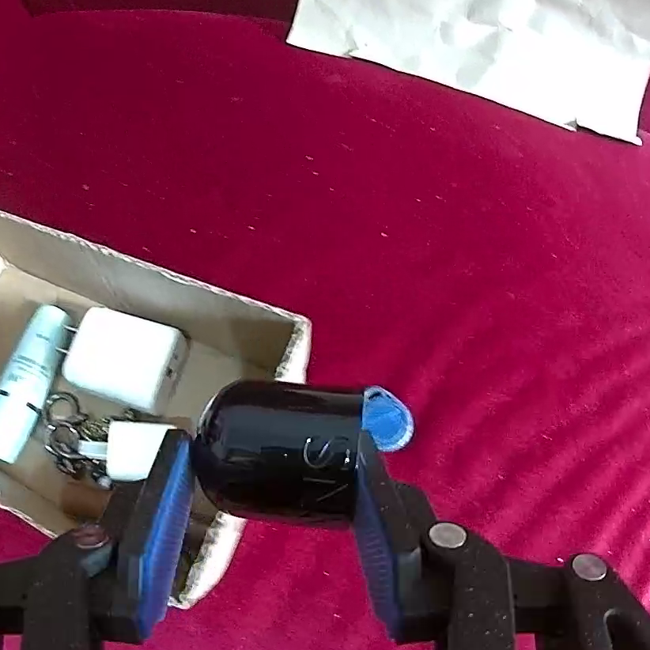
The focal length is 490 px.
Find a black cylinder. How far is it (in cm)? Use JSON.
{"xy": [276, 448], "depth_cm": 10.8}
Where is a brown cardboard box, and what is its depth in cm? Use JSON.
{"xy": [21, 263], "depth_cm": 26.2}
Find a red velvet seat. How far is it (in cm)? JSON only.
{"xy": [640, 381], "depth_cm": 22.2}
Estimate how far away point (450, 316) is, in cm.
24.8
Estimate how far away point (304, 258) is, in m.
0.267
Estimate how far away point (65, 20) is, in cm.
41.4
